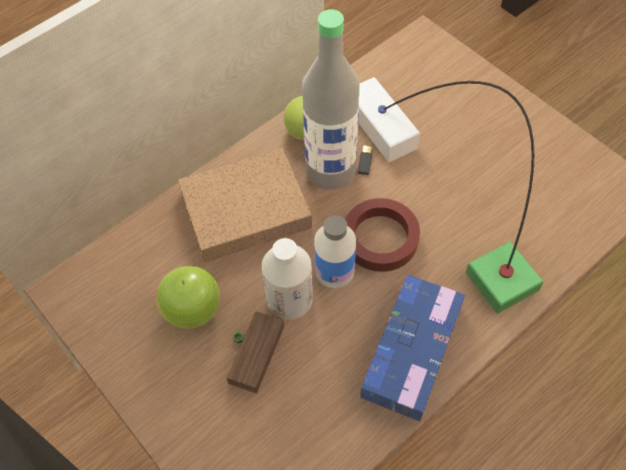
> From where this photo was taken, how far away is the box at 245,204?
about 108.7 cm
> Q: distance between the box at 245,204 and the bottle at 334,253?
about 17.7 cm
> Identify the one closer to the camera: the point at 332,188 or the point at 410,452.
the point at 332,188
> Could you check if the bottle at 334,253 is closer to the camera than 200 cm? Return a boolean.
true
